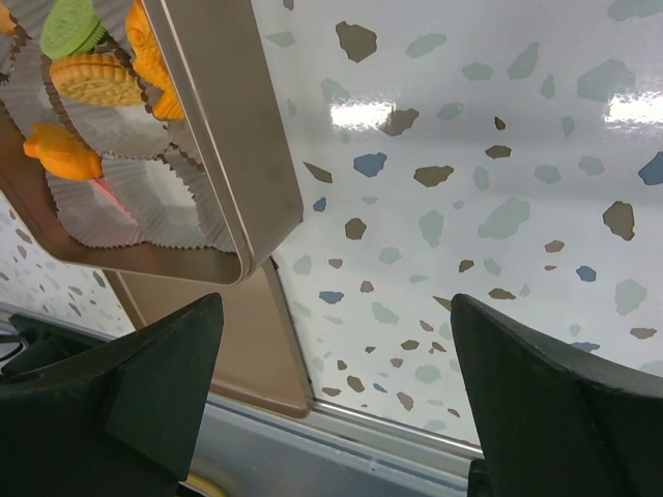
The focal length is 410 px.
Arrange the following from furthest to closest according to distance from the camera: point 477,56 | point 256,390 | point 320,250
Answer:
point 256,390, point 320,250, point 477,56

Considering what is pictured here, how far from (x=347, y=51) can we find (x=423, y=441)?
0.288 m

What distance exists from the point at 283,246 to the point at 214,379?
0.700 ft

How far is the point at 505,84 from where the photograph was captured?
16.3 cm

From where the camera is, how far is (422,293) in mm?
242

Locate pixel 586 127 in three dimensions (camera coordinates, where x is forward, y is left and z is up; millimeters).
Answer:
(160, -98, 50)

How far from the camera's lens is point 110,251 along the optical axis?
0.283 metres

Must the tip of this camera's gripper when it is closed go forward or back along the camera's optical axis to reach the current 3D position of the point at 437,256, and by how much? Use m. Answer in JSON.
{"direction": "forward", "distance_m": 0.073}

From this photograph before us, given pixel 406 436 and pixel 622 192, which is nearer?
pixel 622 192

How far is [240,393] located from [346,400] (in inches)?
4.70

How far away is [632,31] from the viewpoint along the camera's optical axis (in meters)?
0.138

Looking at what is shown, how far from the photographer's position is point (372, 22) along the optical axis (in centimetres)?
17.0

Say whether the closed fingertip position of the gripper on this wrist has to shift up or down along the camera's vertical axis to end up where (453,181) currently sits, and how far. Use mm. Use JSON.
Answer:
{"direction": "up", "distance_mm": 53}

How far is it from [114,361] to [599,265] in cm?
19.9

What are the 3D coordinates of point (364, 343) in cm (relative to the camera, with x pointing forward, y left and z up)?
(29.0, -1.7, -6.2)

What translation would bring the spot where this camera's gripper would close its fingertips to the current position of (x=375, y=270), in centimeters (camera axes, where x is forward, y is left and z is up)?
(9.7, -2.3, 0.9)

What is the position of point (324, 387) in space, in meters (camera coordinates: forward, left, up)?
(0.344, 0.012, -0.112)

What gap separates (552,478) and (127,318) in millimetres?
436

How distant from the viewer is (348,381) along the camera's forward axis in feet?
1.060

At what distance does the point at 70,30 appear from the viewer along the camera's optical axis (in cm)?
19.6

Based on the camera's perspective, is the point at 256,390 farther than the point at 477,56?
Yes

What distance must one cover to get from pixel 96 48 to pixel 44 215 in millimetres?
143

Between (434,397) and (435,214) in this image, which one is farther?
(434,397)

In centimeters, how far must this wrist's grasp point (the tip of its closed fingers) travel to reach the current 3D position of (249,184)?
8.2

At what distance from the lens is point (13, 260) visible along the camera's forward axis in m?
0.465

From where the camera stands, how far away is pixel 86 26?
193 millimetres

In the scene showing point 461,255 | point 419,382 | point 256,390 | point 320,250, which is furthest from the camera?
point 256,390
